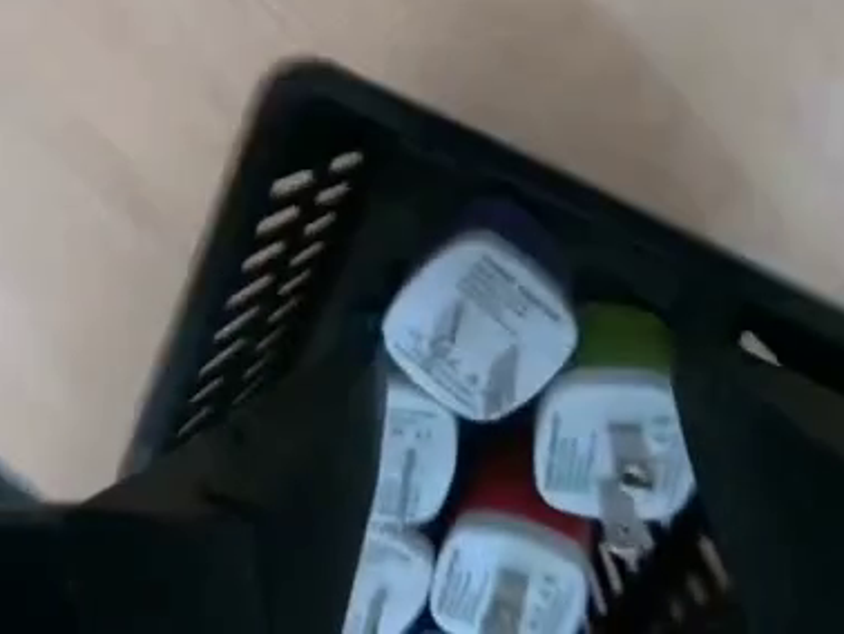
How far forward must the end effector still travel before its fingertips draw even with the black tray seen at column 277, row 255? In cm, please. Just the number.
2.1
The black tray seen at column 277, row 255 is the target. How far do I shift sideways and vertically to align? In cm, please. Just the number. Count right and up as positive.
-4.2, +0.9
